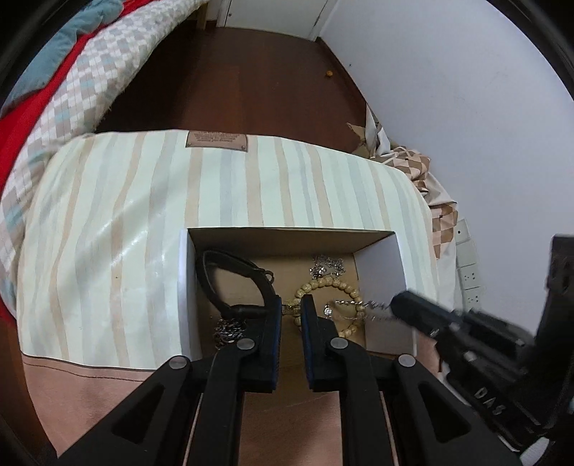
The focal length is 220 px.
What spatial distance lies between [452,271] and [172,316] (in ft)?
2.826

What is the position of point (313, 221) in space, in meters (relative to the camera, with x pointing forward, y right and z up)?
(0.244, 0.027, 0.024)

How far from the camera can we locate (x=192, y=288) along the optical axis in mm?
140

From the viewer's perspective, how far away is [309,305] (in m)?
0.108

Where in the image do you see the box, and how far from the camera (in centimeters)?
(380, 265), 20.4 centimeters

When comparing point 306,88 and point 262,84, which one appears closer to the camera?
point 262,84

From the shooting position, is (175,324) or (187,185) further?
(187,185)

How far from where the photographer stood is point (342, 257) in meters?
0.238

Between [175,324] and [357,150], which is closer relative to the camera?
[175,324]

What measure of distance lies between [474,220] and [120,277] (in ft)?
3.110

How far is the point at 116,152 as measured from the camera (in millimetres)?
186

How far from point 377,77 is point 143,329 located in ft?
4.782

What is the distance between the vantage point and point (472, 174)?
1.877 feet

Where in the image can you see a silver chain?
[357, 303]

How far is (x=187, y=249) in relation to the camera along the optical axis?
0.413 feet

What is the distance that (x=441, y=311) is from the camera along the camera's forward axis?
0.374 ft

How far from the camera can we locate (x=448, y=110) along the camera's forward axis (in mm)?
595

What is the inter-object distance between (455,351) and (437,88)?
1053mm

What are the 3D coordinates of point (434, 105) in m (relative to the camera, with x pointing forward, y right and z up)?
(0.655, 0.632, 0.599)
